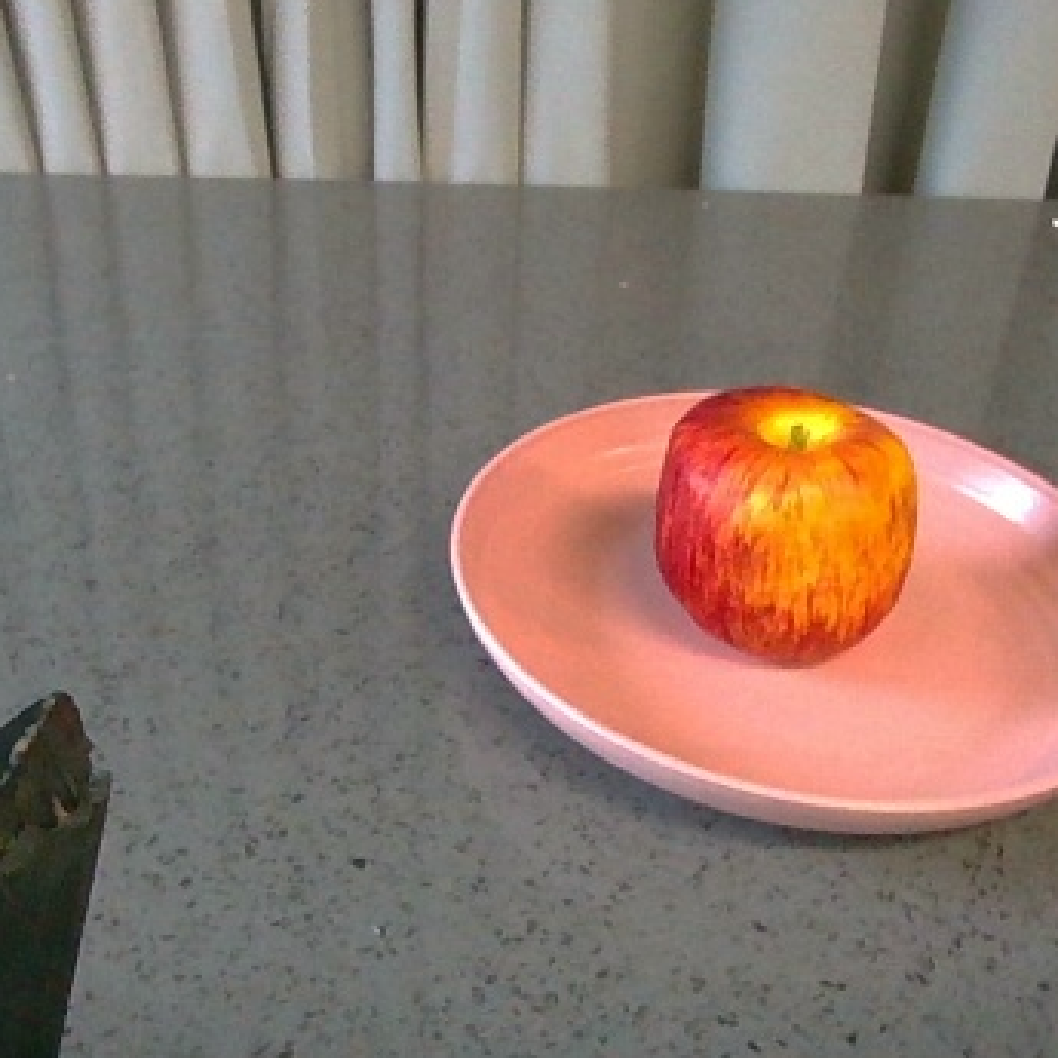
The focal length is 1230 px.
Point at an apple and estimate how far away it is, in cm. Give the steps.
Location: (783, 489)
Edge pixels: (756, 654), (812, 393)
Span in pixels = sqrt((812 - 756)^2 + (654 - 393)^2) = 267 px
True span ≈ 7.3 cm
Distance from the camera = focal length * true span / span in pixels = 1230 * 7.3 / 267 = 33.6 cm
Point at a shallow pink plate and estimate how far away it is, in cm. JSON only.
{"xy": [973, 709], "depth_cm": 32.5}
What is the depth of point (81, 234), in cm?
64.8
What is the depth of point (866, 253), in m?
0.645
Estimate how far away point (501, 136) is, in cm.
72.0
